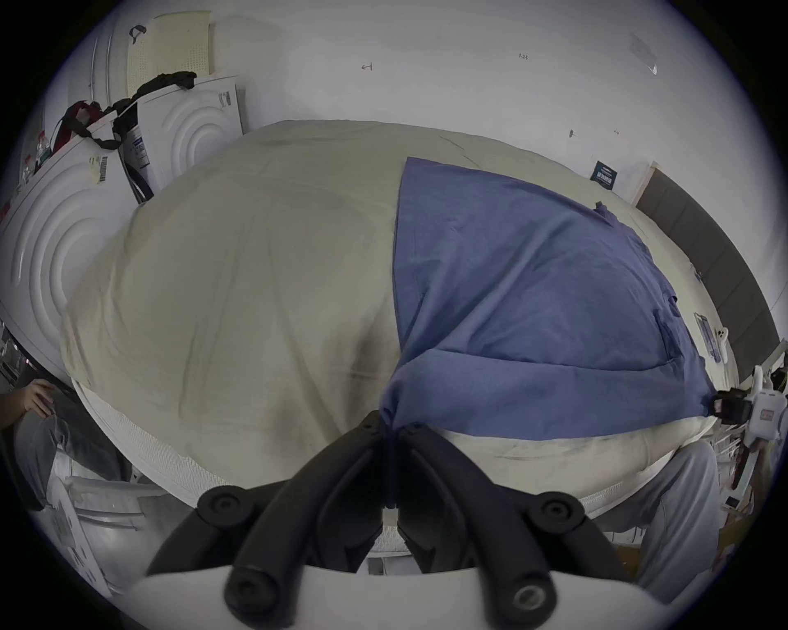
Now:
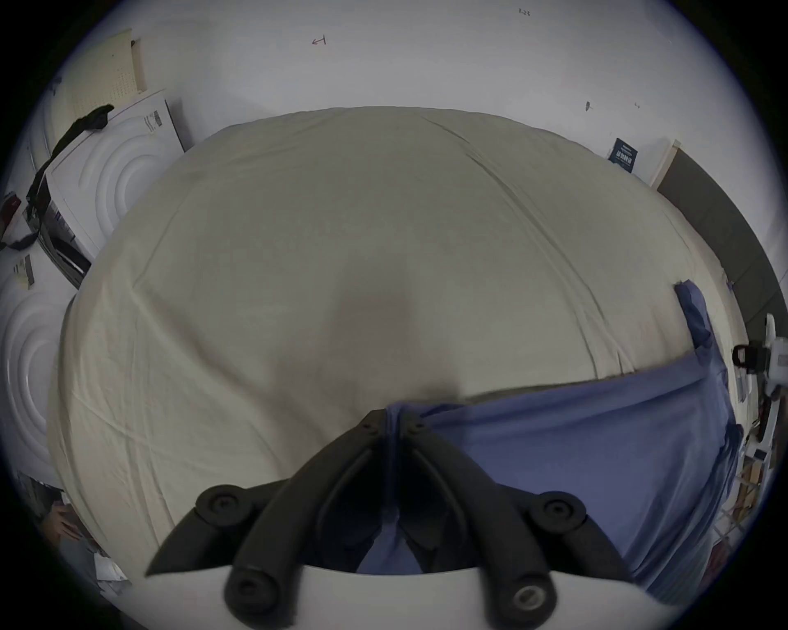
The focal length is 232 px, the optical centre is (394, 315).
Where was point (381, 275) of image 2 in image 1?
[419, 182]
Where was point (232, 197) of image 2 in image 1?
[326, 153]
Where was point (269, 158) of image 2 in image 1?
[343, 141]
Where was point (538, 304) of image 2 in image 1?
[490, 201]
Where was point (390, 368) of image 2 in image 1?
[424, 201]
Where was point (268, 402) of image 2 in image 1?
[370, 204]
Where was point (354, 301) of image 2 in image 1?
[408, 186]
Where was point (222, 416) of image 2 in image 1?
[343, 207]
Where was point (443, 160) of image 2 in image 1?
[450, 156]
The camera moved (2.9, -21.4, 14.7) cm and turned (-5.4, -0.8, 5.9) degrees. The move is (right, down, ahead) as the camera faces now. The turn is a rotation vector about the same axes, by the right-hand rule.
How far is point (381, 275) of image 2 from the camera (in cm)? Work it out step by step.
Same point in image 1: (419, 182)
Lens distortion: too large to triangulate
Depth by eye: about 15.6 cm
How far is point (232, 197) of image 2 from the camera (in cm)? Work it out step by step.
Same point in image 1: (326, 153)
Lens distortion: too large to triangulate
Depth by eye: about 21.8 cm
